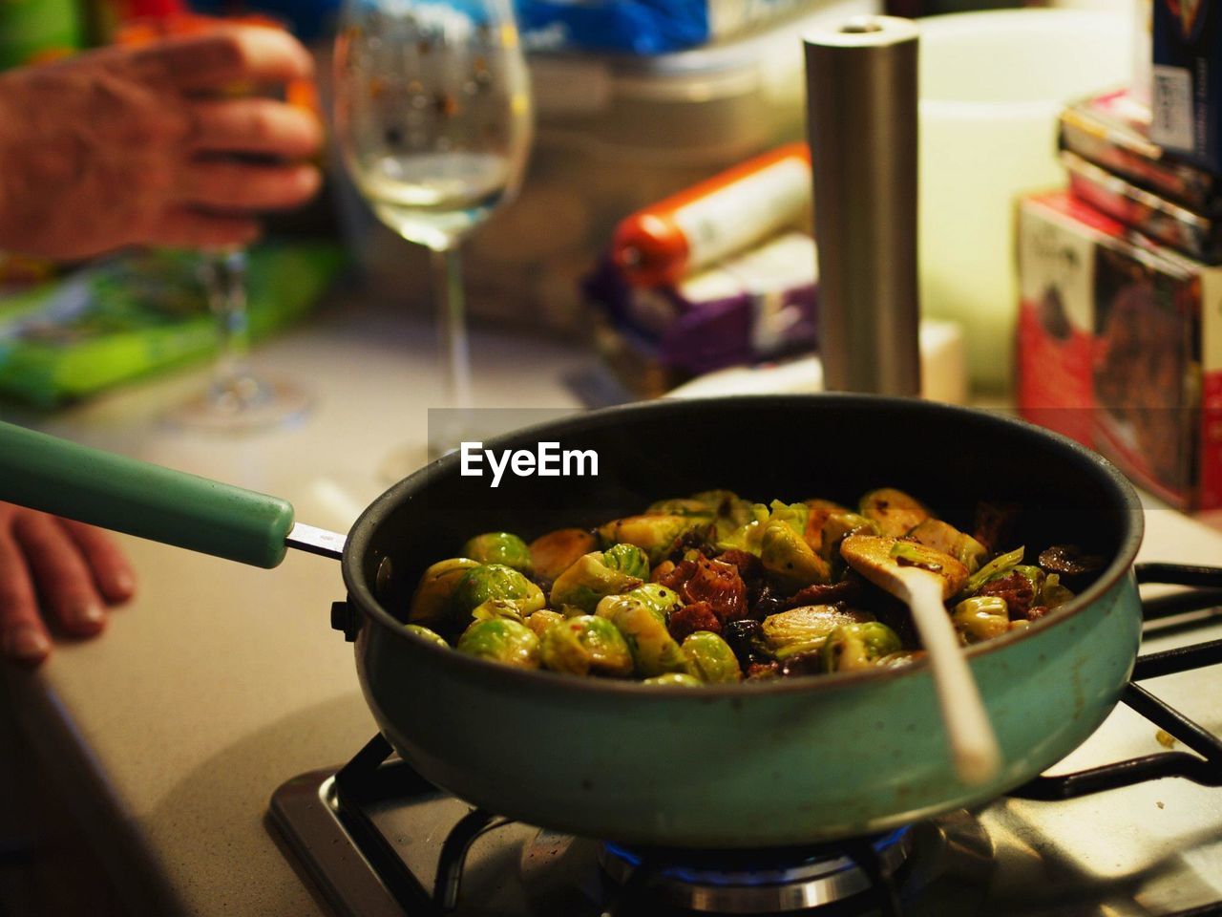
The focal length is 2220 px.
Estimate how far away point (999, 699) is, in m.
0.709
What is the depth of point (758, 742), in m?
0.698
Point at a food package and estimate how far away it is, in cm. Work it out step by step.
Pixel: (707, 314)
Edge pixels: (600, 344), (812, 287)
Size in pixels = sqrt((812 - 600)**2 + (344 - 287)**2) = 220 px
Physical size ~ 11.6 cm
Distance = focal length * physical size / size in pixels = 2220 * 11.6 / 220 = 117.1 cm
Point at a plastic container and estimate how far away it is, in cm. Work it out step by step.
Pixel: (996, 152)
Edge pixels: (974, 383), (1033, 9)
Size in pixels = sqrt((1033 - 974)**2 + (383 - 9)**2) = 379 px
Physical size ~ 19.8 cm
Distance = focal length * physical size / size in pixels = 2220 * 19.8 / 379 = 116.0 cm
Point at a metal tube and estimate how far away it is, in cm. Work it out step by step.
Pixel: (865, 203)
Edge pixels: (858, 20), (873, 390)
Size in pixels = sqrt((873 - 858)**2 + (390 - 20)**2) = 370 px
Physical size ~ 15.9 cm
Distance = focal length * physical size / size in pixels = 2220 * 15.9 / 370 = 95.4 cm
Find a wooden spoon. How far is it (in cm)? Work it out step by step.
Pixel: (938, 641)
Edge pixels: (890, 538), (993, 776)
Size in pixels = sqrt((993 - 890)**2 + (776 - 538)**2) = 259 px
Physical size ~ 8.1 cm
Distance = focal length * physical size / size in pixels = 2220 * 8.1 / 259 = 69.4 cm
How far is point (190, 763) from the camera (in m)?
0.910
